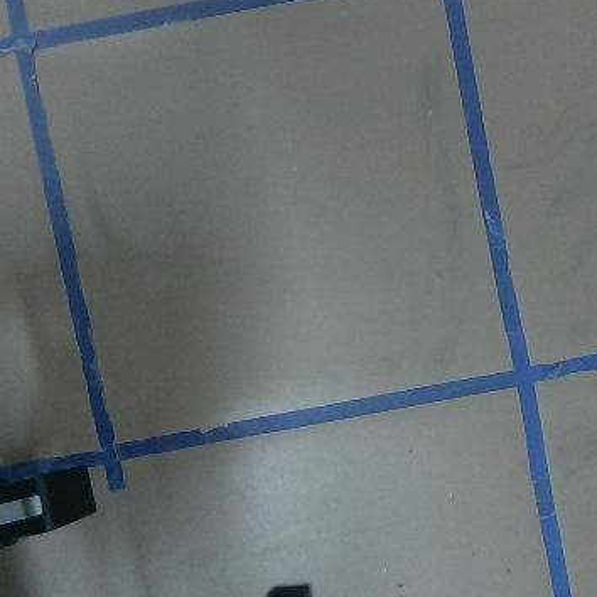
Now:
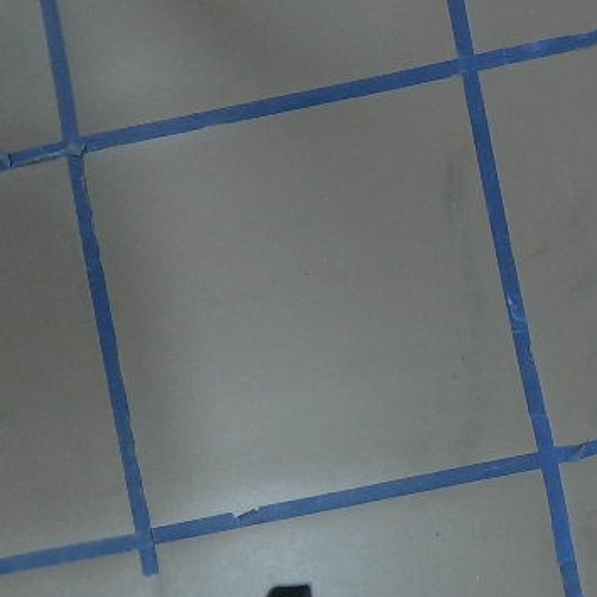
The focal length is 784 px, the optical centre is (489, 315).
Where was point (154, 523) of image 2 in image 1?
[119, 439]
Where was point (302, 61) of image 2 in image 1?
out of view
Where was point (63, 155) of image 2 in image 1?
[12, 52]
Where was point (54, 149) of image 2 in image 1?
[3, 45]
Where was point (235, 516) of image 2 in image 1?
[203, 433]
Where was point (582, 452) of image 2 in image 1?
[559, 371]
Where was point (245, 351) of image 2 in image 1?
[211, 264]
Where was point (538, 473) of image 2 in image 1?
[514, 391]
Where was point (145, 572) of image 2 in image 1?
[112, 488]
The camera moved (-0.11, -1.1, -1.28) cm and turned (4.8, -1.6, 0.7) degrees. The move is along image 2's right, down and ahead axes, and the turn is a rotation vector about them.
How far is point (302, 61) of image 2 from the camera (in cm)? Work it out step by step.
Match in image 1: out of view, so can't triangulate
Estimated depth ≈ 47.0 cm
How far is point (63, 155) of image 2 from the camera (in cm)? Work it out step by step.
Match in image 1: (12, 52)
Lens distortion: small
With the camera's turn undone = (12, 52) rotated by (-4.8, 1.6, -0.7) degrees = (50, 132)
Shift in y = 132 − 155 = -23 px
Pixels from centre = 132 − 315 = -183 px
Depth = (focal length × move down − pixels from centre × move ahead) / shift = (784 × (-1.1) − (-183) × (-1.28)) / (-23) = (-862.4 − 234.24) / (-23) = -1096.64 / (-23) = 47.7 cm
